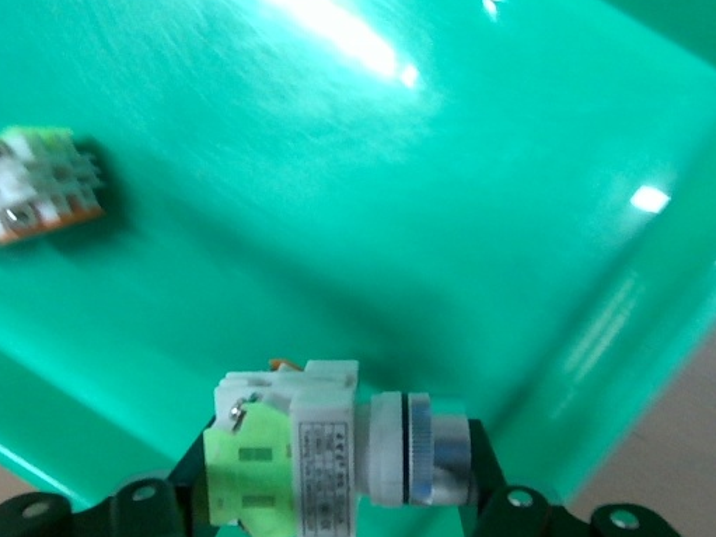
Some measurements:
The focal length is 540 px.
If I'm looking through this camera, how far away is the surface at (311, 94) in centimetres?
17.1 cm
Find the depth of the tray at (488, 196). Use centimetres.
16.8 cm
